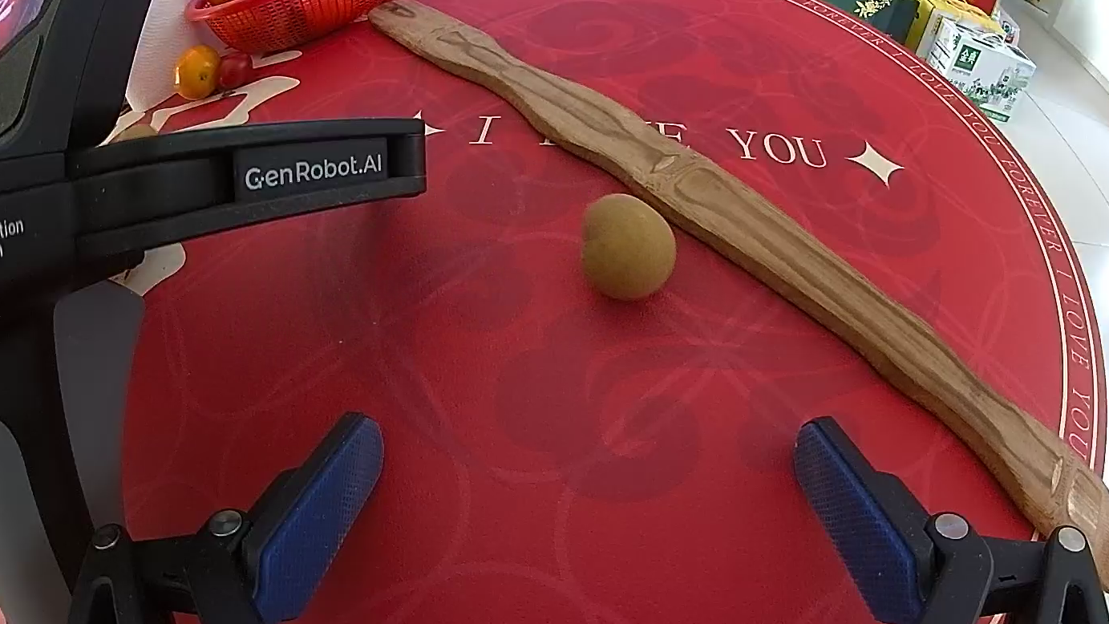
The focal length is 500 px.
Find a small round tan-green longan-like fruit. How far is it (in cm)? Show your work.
Pixel: (628, 240)
Edge pixels: (628, 195), (628, 300)
Span in the image = 300 - 195 = 105 px
Actual span ≈ 2.7 cm
Depth = focal length × actual span / span in the image = 500 × 2.7 / 105 = 12.9 cm
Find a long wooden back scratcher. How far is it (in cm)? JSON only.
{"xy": [703, 200], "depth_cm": 14.7}
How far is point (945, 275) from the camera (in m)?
0.14
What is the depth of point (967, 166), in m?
0.18
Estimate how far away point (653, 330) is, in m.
0.13
